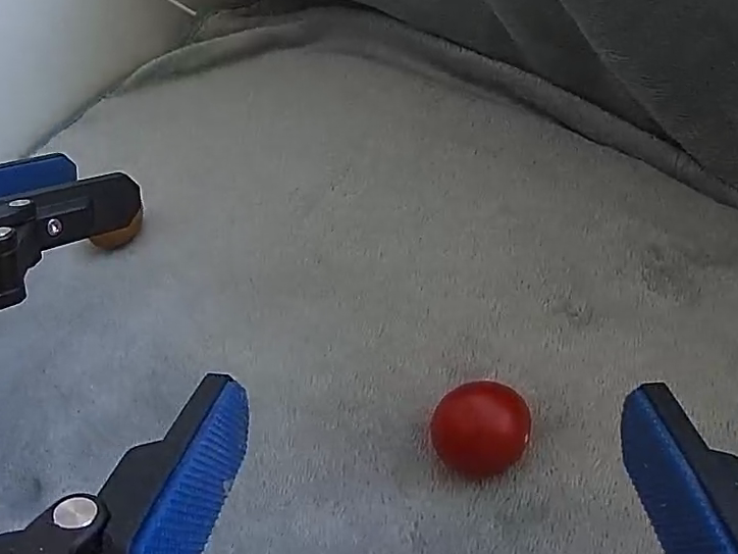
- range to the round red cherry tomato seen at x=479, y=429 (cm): 14.6
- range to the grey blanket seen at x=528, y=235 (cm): 21.0
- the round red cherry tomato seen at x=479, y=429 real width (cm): 2.6
